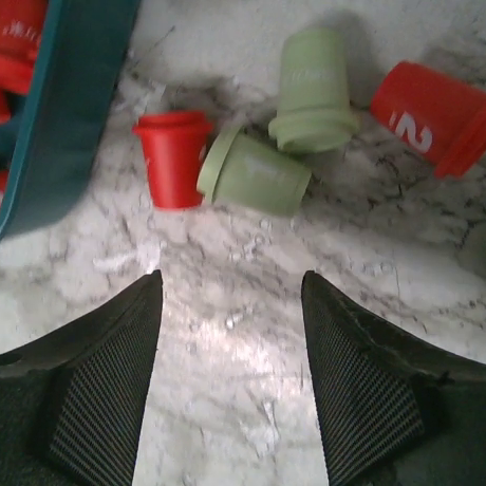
**Question:** Does reaching the dark teal storage basket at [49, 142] mean moving the hand left or right?
(A) right (B) left
**Answer:** B

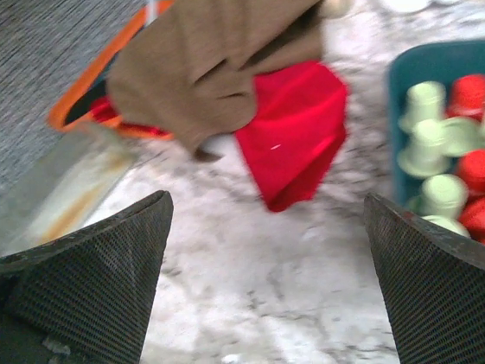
**Question:** Does reaching the brown cloth at [242, 20] mean moving the hand left or right?
(A) left (B) right
**Answer:** A

